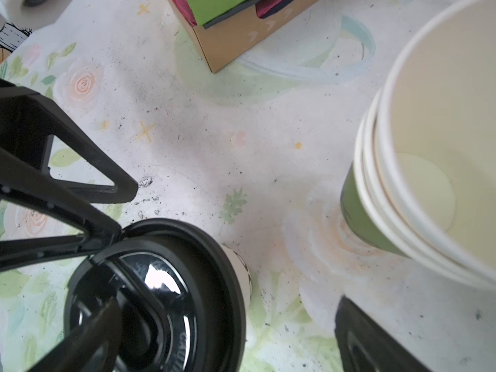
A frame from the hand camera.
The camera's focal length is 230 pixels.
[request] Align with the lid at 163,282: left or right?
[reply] left
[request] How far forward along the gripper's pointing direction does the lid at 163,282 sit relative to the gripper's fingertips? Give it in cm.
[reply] 0.8
